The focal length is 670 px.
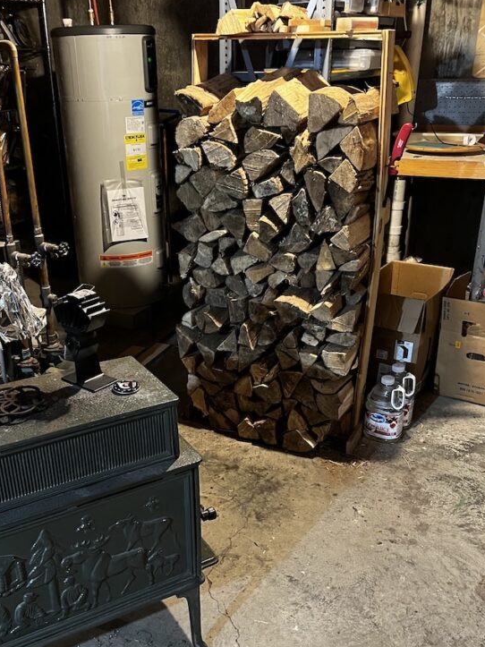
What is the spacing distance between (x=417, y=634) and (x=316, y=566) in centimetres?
38

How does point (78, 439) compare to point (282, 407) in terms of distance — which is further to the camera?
point (282, 407)

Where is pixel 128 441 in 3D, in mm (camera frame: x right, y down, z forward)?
(-258, 268, 1497)

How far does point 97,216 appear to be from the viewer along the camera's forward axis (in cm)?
349

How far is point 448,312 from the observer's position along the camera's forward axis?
303cm

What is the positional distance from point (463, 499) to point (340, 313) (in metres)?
0.82

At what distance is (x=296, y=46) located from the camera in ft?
9.02

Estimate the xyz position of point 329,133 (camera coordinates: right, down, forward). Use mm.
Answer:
(285, -620, 2272)

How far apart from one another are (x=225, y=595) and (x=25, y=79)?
3.50m

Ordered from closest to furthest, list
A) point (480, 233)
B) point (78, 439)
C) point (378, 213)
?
point (78, 439) → point (378, 213) → point (480, 233)

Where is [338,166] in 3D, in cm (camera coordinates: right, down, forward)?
(32, -51, 228)

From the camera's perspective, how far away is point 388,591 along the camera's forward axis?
2.03 metres

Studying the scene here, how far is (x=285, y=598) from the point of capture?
200 cm

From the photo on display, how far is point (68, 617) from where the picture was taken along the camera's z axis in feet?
5.10

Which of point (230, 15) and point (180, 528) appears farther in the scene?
point (230, 15)

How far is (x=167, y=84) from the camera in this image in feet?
13.4

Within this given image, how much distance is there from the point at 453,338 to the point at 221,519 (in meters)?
1.40

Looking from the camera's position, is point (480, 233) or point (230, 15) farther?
point (480, 233)

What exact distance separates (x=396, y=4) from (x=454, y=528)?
7.72 ft

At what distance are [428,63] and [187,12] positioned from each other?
135cm

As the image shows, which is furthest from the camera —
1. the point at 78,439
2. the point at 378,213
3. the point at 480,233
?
the point at 480,233

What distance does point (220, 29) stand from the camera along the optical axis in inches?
101

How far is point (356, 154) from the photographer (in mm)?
2238
